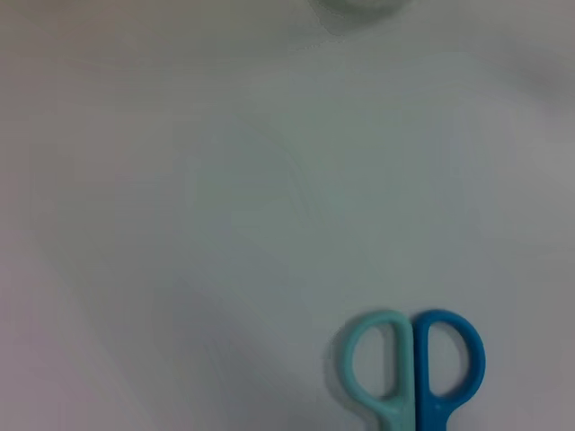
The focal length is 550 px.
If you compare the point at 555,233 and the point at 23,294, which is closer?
the point at 23,294

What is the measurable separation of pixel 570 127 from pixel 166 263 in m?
0.167

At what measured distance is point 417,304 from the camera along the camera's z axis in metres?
0.205

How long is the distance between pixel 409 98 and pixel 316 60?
0.127 ft

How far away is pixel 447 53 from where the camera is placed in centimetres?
21.8

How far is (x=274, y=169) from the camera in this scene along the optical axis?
0.203 m

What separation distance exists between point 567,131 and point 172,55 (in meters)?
0.157

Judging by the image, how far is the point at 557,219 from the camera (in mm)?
216

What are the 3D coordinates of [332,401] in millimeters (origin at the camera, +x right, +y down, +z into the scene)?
(18, 66, 197)

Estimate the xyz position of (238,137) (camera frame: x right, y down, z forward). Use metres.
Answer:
(-0.016, -0.030, 0.203)

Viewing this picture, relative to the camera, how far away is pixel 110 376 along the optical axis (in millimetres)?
188

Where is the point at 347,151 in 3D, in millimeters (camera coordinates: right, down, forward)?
(25, -25, 208)

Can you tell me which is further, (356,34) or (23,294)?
(356,34)

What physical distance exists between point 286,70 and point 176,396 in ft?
0.410

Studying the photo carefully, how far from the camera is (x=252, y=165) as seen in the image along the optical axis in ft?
0.664

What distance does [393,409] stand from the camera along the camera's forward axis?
19.5 centimetres

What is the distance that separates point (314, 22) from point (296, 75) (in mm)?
22

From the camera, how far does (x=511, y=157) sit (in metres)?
0.217

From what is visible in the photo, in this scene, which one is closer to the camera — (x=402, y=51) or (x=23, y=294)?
(x=23, y=294)

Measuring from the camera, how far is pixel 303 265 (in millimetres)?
201

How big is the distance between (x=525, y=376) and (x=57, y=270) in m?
0.174
